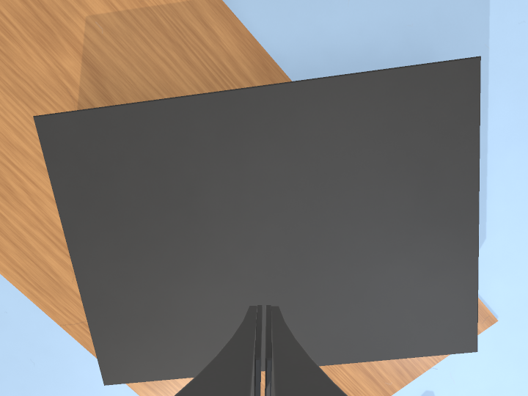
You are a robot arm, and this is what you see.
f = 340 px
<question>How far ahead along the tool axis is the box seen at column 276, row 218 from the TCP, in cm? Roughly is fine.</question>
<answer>The box seen at column 276, row 218: 9 cm.</answer>
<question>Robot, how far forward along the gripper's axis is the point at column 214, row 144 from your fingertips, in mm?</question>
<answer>About 88 mm, forward only.</answer>
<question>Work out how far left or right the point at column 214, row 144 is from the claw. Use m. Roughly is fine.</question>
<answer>From here, 0.03 m left.</answer>
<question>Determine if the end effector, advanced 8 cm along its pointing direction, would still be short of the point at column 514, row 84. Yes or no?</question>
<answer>Yes</answer>
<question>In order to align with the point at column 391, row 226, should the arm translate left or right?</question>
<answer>Going by the photo, right.</answer>
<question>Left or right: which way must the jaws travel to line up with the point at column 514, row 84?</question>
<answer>I'm going with right.</answer>
